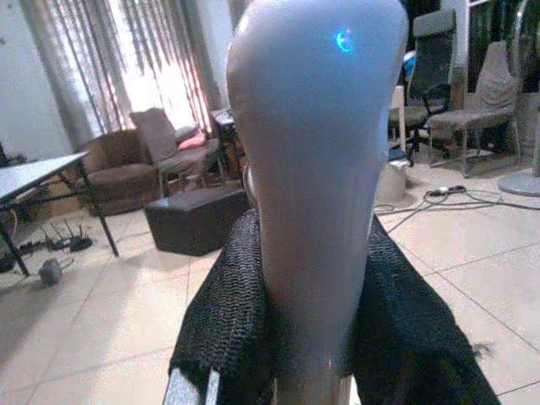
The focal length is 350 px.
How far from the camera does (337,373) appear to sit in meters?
0.072

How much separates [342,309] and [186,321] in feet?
0.096

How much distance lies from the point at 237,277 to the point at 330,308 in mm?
18

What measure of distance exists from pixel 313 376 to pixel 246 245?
0.099 ft

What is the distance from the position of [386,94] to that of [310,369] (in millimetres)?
56

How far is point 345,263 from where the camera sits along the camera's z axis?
58 mm

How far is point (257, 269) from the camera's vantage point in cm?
6.5

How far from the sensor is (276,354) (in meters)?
0.068

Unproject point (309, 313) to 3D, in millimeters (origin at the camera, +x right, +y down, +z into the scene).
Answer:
(7, 20, 62)

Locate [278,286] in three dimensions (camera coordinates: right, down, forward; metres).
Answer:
(0.001, 0.015, 0.062)

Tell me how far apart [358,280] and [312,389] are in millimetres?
28

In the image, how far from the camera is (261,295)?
6.2 cm

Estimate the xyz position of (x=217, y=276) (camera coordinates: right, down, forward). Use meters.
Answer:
(-0.011, 0.014, 0.067)

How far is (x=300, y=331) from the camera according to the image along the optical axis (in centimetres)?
6.4

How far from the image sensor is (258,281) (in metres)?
0.063

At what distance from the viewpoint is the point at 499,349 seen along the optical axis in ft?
3.245

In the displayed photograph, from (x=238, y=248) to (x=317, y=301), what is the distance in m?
0.019

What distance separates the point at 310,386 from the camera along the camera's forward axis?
7.2cm
